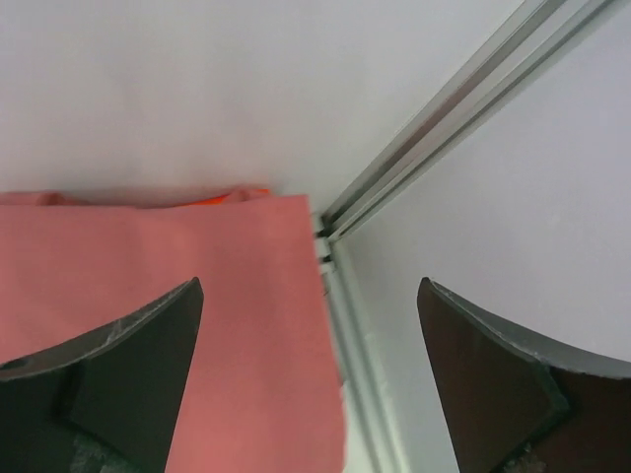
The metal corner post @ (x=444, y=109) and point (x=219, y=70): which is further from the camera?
The metal corner post @ (x=444, y=109).

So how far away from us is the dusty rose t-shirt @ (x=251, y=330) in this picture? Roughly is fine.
29 centimetres.

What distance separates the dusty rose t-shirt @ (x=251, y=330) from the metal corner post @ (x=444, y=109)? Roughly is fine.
22 centimetres.

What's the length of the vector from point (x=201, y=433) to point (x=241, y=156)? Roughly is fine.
20 centimetres.

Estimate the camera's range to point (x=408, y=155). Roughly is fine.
33 centimetres.

